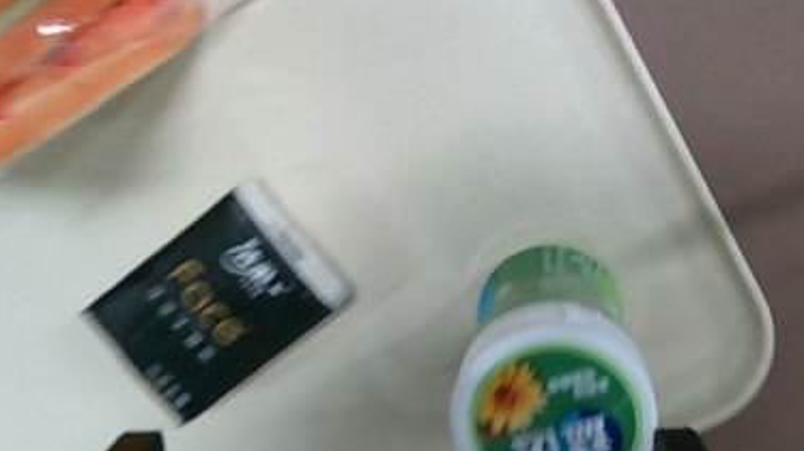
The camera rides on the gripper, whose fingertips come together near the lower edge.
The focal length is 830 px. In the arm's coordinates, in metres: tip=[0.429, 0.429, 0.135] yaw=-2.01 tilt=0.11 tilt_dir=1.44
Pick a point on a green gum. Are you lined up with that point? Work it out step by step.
Green gum: at (557, 406)
Going straight down, the gripper lands at: (486, 238)
Offset right in the image ≈ 0.026 m
Offset up in the image ≈ -0.020 m
Image right, in the arm's axes = (cos(yaw), sin(yaw)) = (cos(-2.01), sin(-2.01)) = (-0.425, -0.905)
Image up, in the arm's axes = (-sin(yaw), cos(yaw)) = (0.905, -0.425)
Move = offset right × image right + offset up × image up = 0.026 × (-0.425, -0.905) + (-0.020) × (0.905, -0.425) = (-0.029, -0.015) m
Goal = tip + move = (0.429, 0.429) + (-0.029, -0.015) = (0.400, 0.414) m
Distance to move = √((-0.029)² + (-0.015)²) = 0.033 m
Lined up (within 0.02 m)? 0.033 ≥ 0.02, so no
